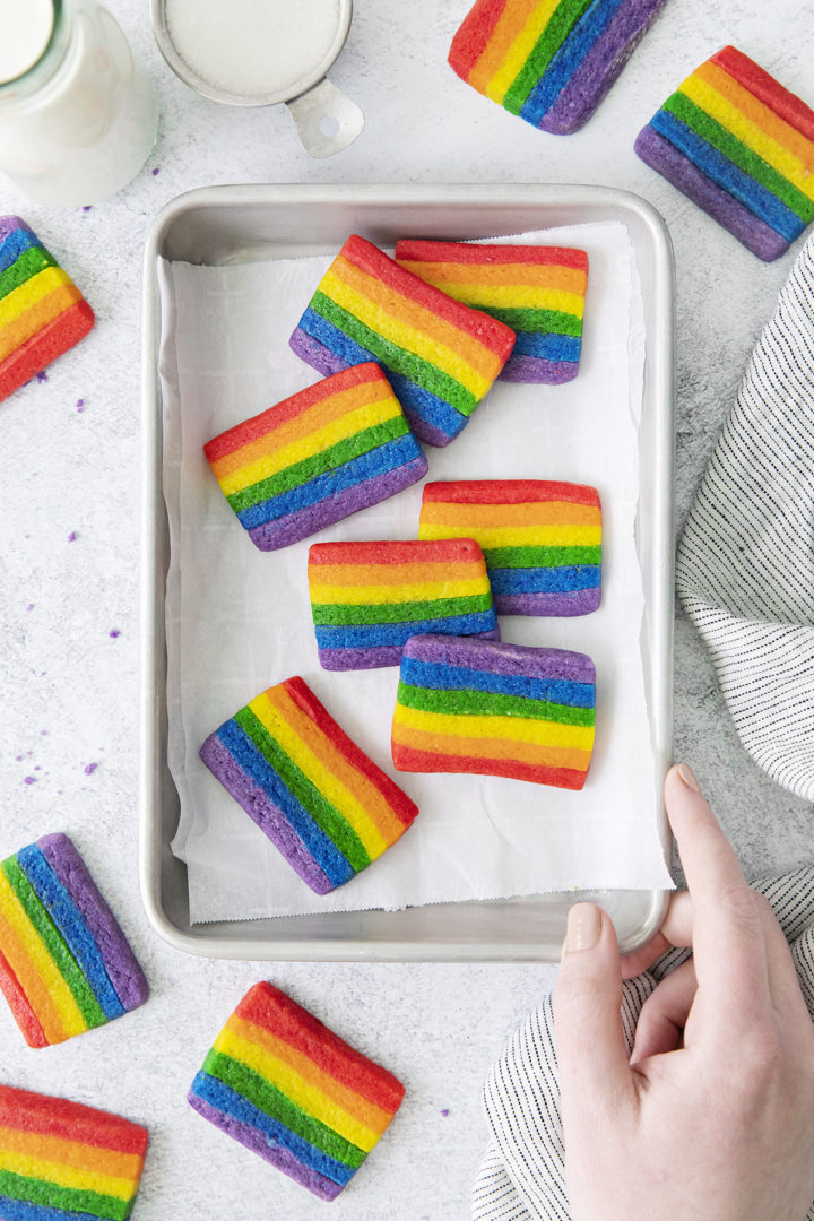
Q1. The spot at (x=483, y=850) to the white parchment paper at (x=277, y=632), how far?
A1. around 9.5 cm

Q2. Give me the range from the camera to the rainbow striped cookie at (x=403, y=338).
A2. around 50.5 cm

Q3. 30 cm — is the rainbow cookie at (x=317, y=457) closer than that to the camera? Answer yes or no.
A3. no

Q4. From this vantage point, how far off is the white parchment paper at (x=277, y=632)?
A4. around 51.7 cm

